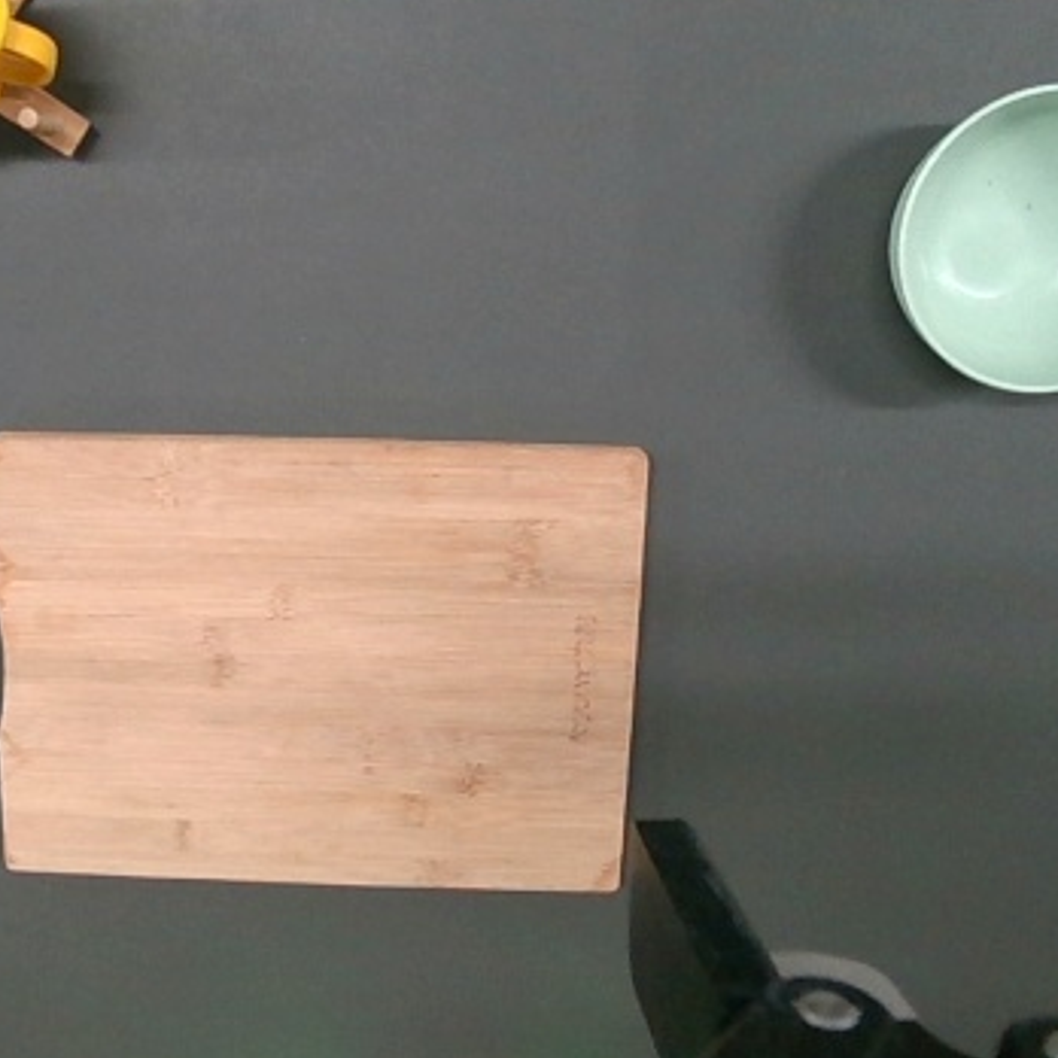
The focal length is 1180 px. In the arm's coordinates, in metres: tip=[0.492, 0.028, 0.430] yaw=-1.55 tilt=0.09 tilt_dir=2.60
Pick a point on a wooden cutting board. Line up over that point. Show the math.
Wooden cutting board: at (305, 661)
Where the gripper would land: (384, 441)
Error right in the image ≈ -0.042 m
Error up in the image ≈ -0.113 m
Image right, in the arm's axes = (cos(yaw), sin(yaw)) = (cos(-1.55), sin(-1.55)) = (0.021, -1.000)
Image up, in the arm's axes = (-sin(yaw), cos(yaw)) = (1.000, 0.021)
Move = error right × image right + error up × image up = -0.042 × (0.021, -1.000) + (-0.113) × (1.000, 0.021) = (-0.114, 0.040) m
Goal = tip + move = (0.492, 0.028) + (-0.114, 0.040) = (0.378, 0.068) m
Length of the move = √((-0.114)² + 0.040²) = 0.121 m
Already lined up (within 0.02 m)? 0.121 ≥ 0.02, so no
